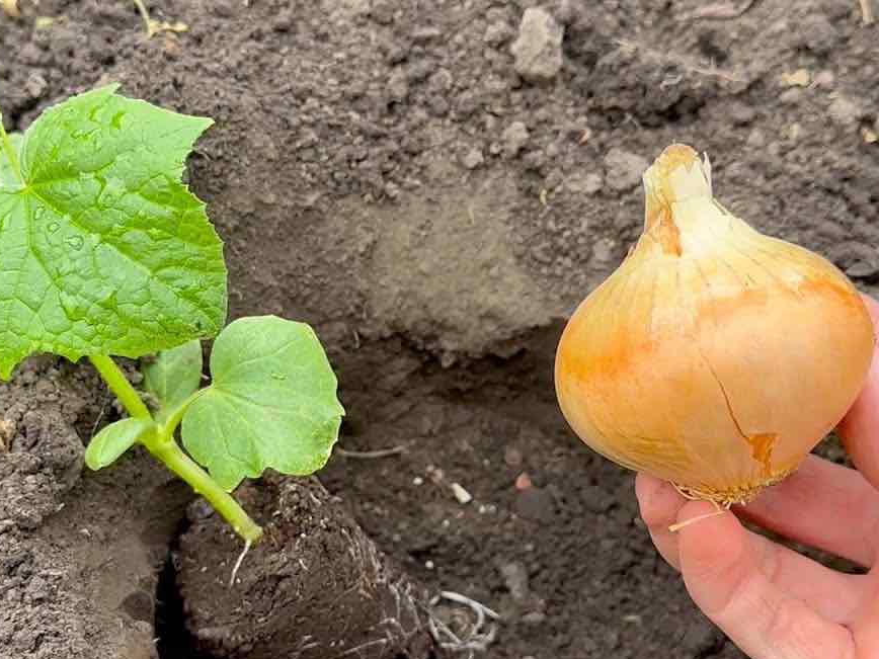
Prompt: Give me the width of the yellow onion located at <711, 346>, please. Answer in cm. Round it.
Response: around 7 cm

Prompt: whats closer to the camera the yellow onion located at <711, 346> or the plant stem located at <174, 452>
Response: the yellow onion

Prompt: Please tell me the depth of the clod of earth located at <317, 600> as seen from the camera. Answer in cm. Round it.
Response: around 43 cm

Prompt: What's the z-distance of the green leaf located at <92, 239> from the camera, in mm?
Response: around 351 mm

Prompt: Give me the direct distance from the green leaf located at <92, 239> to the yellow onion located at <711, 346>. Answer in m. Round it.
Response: around 0.14 m

